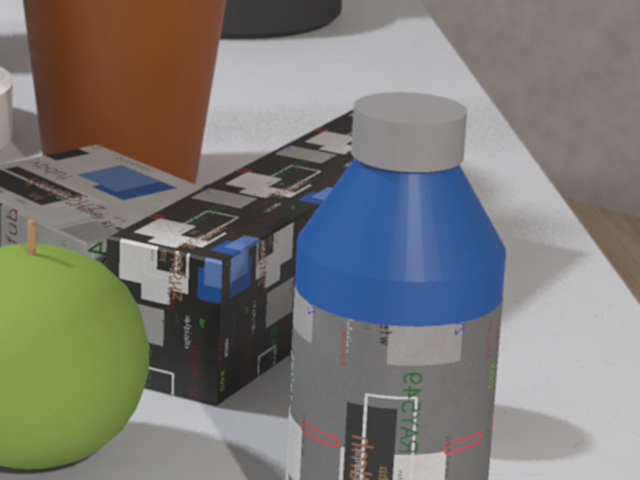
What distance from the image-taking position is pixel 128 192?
81.4 cm

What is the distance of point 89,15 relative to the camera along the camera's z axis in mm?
858

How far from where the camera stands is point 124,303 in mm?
647

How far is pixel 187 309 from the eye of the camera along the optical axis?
0.70 metres

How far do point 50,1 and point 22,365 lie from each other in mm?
273

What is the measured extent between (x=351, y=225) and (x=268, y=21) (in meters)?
0.58

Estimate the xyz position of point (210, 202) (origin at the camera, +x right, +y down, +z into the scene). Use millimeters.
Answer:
(-37, -13, 746)

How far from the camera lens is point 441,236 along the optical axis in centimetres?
57.9

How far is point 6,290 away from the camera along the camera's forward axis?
0.63 metres

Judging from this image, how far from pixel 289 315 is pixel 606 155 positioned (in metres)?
2.92

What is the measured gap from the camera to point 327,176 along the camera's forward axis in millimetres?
778

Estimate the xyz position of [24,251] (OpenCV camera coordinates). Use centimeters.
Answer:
(-8.6, 0.3, 65.0)

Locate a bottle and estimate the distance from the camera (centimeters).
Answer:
(397,307), 57.7 centimeters

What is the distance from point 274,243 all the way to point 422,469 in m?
0.15

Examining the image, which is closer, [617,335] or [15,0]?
[617,335]

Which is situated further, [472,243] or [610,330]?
[610,330]

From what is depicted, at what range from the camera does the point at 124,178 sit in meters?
0.83

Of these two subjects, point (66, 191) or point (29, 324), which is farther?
point (66, 191)
